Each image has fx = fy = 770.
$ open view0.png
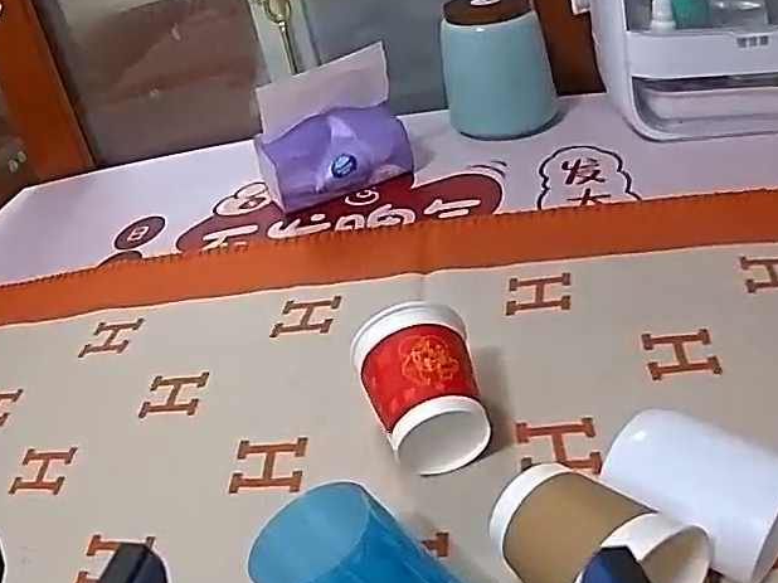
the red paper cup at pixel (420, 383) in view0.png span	9.7 cm
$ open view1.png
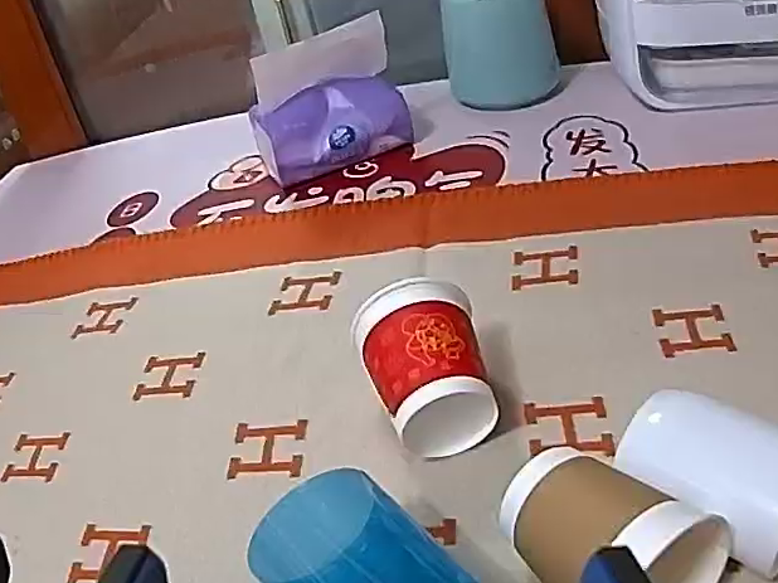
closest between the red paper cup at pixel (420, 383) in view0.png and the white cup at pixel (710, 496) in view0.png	the white cup
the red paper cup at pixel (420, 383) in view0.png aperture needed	5.9 cm
